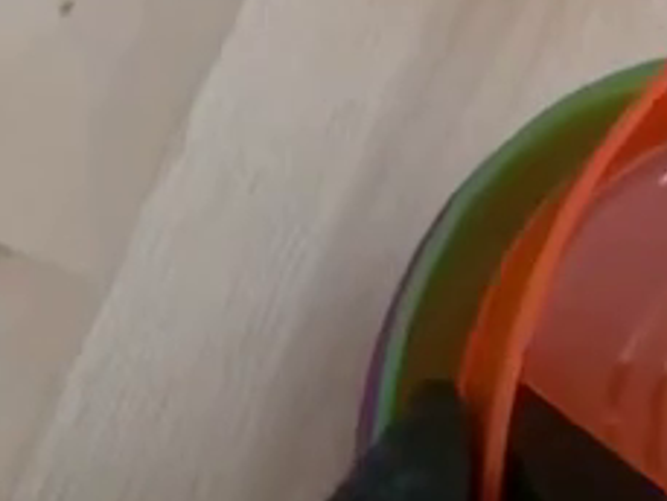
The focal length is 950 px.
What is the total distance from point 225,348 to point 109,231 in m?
0.16

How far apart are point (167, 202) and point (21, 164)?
0.510 feet

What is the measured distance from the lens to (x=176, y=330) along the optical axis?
0.16m

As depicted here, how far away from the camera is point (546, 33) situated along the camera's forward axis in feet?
0.63

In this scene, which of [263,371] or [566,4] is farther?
[566,4]

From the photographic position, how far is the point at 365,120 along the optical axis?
177 millimetres

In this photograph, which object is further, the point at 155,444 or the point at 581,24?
the point at 581,24

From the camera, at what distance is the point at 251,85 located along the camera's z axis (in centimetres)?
17.3

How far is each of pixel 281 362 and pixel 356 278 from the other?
2.1 cm

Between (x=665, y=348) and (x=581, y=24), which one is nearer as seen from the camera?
(x=665, y=348)

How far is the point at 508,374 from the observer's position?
91 mm

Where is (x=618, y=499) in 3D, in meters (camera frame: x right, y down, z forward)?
(0.022, 0.020, 0.073)

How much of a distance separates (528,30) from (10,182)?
0.584 ft

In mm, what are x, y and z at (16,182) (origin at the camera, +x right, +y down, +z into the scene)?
(-99, -21, 299)

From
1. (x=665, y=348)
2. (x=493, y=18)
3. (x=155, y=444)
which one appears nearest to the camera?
(x=665, y=348)

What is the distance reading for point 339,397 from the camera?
0.16 m

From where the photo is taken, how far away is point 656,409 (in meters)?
0.13

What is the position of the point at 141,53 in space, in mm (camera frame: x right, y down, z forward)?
(-65, -67, 322)

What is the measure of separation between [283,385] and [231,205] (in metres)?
0.03

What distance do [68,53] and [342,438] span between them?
20.5 cm

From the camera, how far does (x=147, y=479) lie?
148 millimetres

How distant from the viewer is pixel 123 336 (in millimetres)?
155

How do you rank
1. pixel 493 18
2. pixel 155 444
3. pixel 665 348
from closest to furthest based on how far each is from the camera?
pixel 665 348 < pixel 155 444 < pixel 493 18
